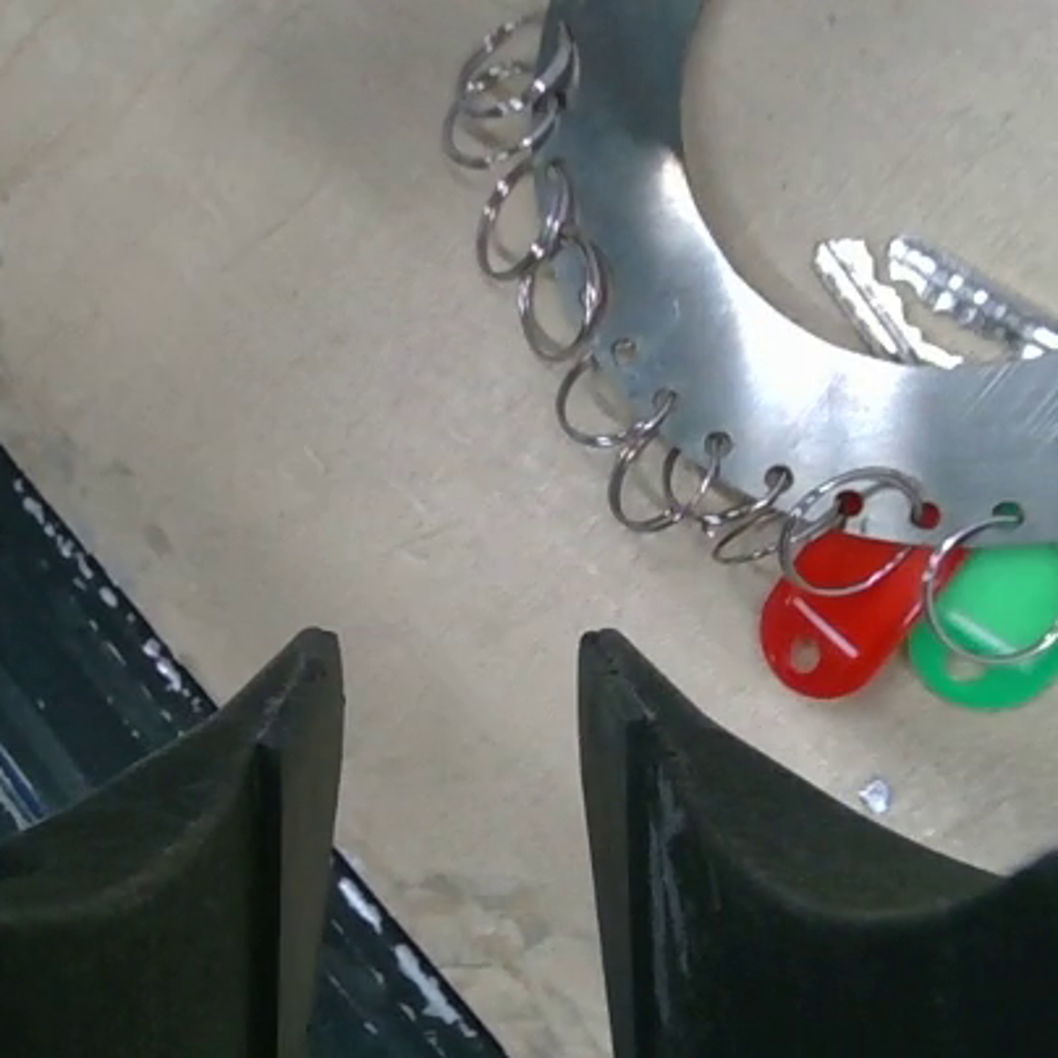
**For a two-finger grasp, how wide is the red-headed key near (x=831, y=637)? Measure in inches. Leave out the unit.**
0.9

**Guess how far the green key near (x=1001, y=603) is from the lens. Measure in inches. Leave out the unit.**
6.9

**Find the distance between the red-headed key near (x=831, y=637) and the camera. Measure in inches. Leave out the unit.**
7.3

